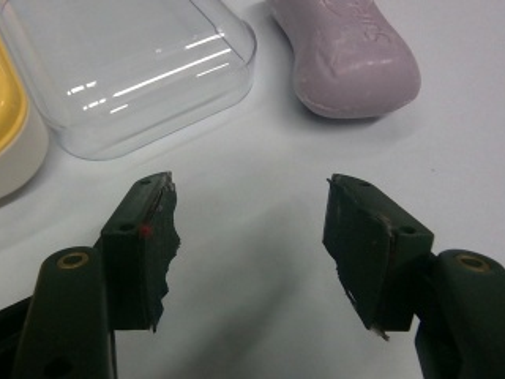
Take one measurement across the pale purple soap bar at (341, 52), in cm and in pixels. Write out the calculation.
True span ~ 4.2 cm
Opposite edges: (294, 66), (399, 35)
Span in the image = sqrt((399 - 294)**2 + (66 - 35)**2) = 109 px
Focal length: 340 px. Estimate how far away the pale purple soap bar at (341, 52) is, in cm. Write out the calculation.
Depth = focal length * true span / span in the image = 340 * 4.2 / 109 = 13.1 cm
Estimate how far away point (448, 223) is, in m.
0.132
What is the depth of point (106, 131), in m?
0.144
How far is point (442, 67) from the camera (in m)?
0.173
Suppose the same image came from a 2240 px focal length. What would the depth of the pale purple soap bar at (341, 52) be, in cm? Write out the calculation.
Depth = focal length * true span / span in the image = 2240 * 4.2 / 109 = 86.3 cm
